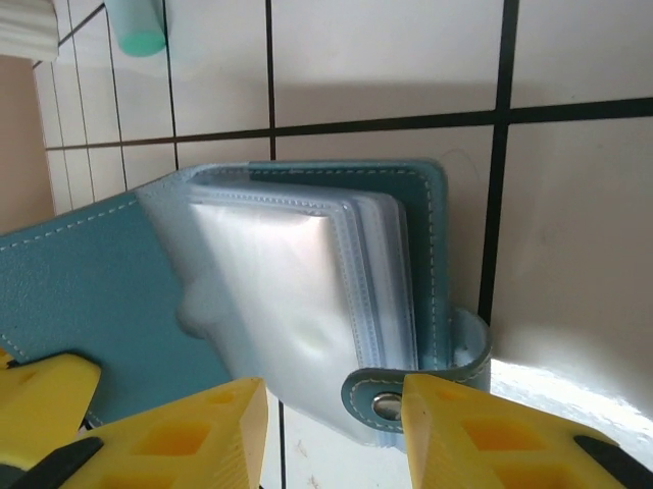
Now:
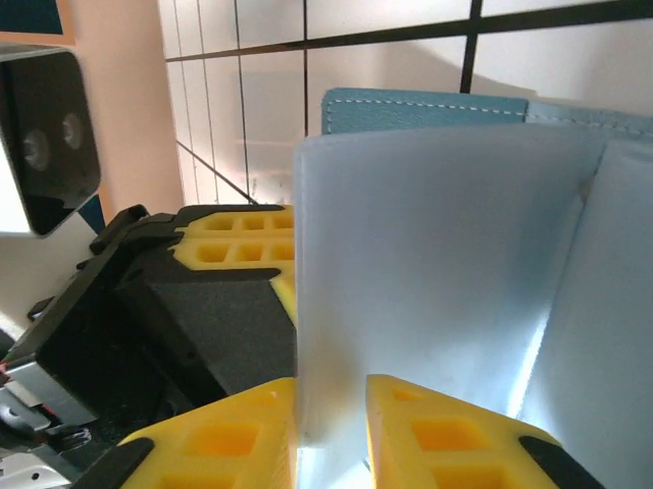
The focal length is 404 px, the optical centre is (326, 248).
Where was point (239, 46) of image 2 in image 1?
[121, 138]
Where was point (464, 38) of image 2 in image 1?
[270, 138]
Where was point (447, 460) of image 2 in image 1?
on the gripper
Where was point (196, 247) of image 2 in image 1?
hidden
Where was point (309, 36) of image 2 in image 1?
[178, 134]
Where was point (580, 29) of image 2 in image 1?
[319, 135]
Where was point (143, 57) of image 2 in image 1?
[19, 146]
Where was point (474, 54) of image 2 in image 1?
[277, 147]
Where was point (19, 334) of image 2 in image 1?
out of view
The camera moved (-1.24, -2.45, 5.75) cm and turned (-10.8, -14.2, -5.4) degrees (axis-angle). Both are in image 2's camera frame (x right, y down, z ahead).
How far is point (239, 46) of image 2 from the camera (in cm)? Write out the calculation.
Match in image 1: (121, 138)
Lens distortion: small
With the camera's turn undone = (121, 138) rotated by (10.8, 14.2, 5.4) degrees = (239, 50)
Shift in y = 50 - 46 = 4 px, too small to triangulate
Depth ≈ 26.2 cm
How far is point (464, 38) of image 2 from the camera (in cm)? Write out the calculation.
Match in image 1: (270, 138)
Lens distortion: small
With the camera's turn undone = (270, 138) rotated by (10.8, 14.2, 5.4) degrees = (386, 50)
Shift in x = 386 - 464 = -78 px
Pixels from centre = 386 - 326 = 60 px
Depth = (focal length × move right - pixels from centre × move ahead) / shift = (404 × (-1.24) - 60 × 5.75) / (-78) = (-500.96 - 345) / (-78) = -845.96 / (-78) = 10.8 cm
